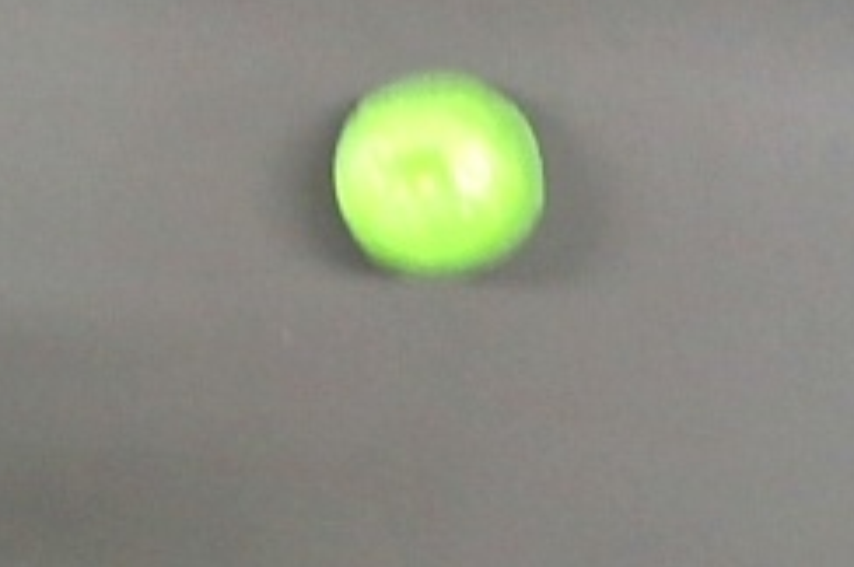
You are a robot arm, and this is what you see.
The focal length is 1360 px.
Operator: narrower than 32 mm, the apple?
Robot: No
